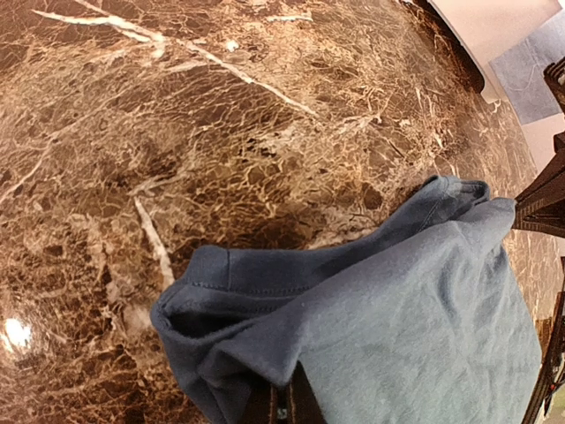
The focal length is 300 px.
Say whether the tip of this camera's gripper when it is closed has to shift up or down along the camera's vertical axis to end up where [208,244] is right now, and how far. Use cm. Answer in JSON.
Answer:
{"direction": "up", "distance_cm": 4.2}

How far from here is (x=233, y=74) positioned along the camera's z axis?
144 millimetres

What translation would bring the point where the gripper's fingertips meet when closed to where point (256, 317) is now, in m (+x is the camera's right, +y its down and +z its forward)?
(-0.010, -0.014, 0.018)

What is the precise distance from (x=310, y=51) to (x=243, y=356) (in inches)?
6.96

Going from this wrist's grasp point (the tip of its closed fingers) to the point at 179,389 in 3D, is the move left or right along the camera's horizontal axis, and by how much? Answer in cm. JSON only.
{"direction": "left", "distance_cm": 3.9}

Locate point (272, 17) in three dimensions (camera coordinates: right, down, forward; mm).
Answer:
(-2, -127, 169)

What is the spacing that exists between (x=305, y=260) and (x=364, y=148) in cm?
8.4

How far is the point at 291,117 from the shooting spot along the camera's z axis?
0.15 m

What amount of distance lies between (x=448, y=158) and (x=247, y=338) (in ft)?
0.75

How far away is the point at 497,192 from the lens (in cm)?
27.6

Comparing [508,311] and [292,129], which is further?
[508,311]

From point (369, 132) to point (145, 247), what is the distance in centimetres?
14.8

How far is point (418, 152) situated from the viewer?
8.07 inches

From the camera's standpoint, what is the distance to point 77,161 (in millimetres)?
101

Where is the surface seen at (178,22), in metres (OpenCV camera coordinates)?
(-0.052, -0.103, 0.136)

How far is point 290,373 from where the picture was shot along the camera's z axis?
0.08 m

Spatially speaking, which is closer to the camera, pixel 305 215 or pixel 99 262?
pixel 99 262

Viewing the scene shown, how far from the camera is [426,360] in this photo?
0.13 m

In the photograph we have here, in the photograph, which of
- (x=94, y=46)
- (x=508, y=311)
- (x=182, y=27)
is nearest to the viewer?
(x=94, y=46)

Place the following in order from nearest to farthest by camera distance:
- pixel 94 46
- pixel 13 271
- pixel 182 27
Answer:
1. pixel 13 271
2. pixel 94 46
3. pixel 182 27

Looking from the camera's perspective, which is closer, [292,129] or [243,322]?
[243,322]

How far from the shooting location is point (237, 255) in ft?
0.40

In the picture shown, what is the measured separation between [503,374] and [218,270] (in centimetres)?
22.1

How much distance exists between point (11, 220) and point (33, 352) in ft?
0.16

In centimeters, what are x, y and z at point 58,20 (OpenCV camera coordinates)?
(-10.9, -9.7, 10.4)

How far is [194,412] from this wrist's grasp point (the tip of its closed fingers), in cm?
4.3

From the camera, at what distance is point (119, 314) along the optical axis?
9.7 cm
